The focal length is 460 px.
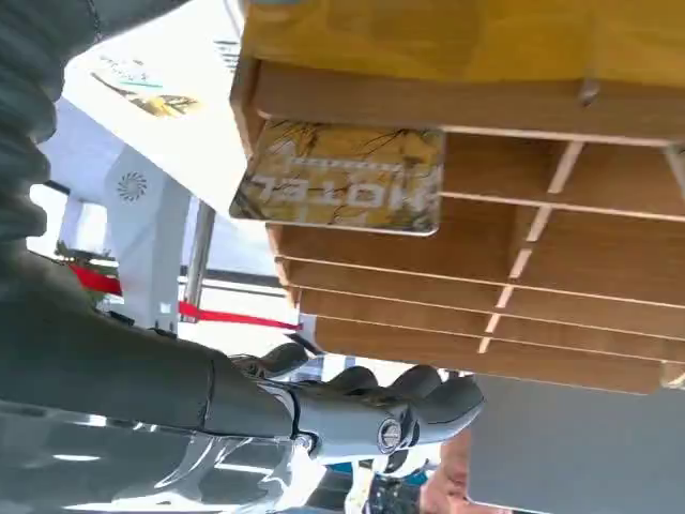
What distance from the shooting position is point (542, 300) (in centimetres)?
22.0

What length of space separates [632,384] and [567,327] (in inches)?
2.26

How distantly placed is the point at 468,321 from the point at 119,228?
1.384 meters

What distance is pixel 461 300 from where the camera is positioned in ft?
0.725

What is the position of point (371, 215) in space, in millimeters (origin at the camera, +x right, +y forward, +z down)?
(8, 121, -11)

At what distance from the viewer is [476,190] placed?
6.11 inches

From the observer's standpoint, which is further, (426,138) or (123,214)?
(123,214)

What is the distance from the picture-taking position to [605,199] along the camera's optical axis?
0.150m

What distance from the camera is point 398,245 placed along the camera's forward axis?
20.9 centimetres

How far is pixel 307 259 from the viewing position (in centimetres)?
20.7

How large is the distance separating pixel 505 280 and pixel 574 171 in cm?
5.9

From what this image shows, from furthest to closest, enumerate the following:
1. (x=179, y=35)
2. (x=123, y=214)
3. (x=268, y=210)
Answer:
(x=123, y=214), (x=179, y=35), (x=268, y=210)

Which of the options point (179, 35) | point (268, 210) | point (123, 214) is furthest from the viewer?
point (123, 214)

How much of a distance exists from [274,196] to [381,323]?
13.6cm

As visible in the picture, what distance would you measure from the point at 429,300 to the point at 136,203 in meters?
1.386

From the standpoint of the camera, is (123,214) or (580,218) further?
(123,214)

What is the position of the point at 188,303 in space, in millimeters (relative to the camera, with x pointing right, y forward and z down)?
(-641, 1964, 196)

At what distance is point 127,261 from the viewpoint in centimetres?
139.3

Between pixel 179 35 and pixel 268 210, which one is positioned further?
pixel 179 35

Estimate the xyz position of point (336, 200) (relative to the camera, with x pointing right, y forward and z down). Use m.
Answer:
(-0.001, 0.124, -0.015)

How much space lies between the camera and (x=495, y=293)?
22.1cm

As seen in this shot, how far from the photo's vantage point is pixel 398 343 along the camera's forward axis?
274mm
